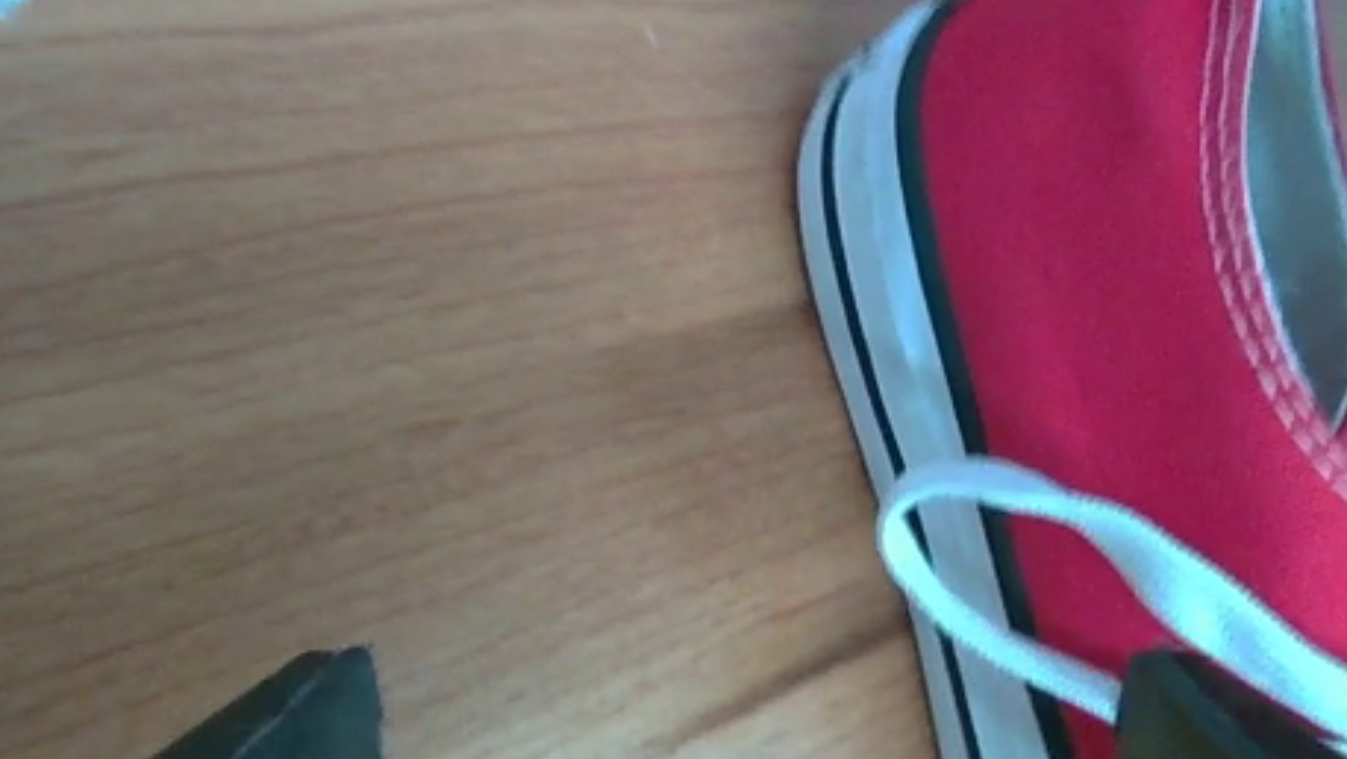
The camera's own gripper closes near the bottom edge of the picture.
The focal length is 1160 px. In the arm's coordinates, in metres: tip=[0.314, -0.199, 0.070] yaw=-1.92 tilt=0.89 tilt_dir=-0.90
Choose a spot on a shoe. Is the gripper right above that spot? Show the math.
Shoe: pixel (1148, 375)
Going straight down, the gripper lands at: (501, 701)
Error right in the picture ≈ 0.062 m
Error up in the picture ≈ 0.038 m
Picture right, in the arm's axes = (cos(yaw), sin(yaw)) = (cos(-1.92), sin(-1.92)) = (-0.342, -0.940)
Picture up, in the arm's axes = (-sin(yaw), cos(yaw)) = (0.940, -0.342)
Move = error right × picture right + error up × picture up = 0.062 × (-0.342, -0.940) + 0.038 × (0.940, -0.342) = (0.015, -0.071) m
New position = tip + move = (0.314, -0.199) + (0.015, -0.071) = (0.329, -0.270) m
Length of the move = √(0.015² + (-0.071)²) = 0.073 m
Lined up (within 0.02 m)? 0.073 ≥ 0.02, so no
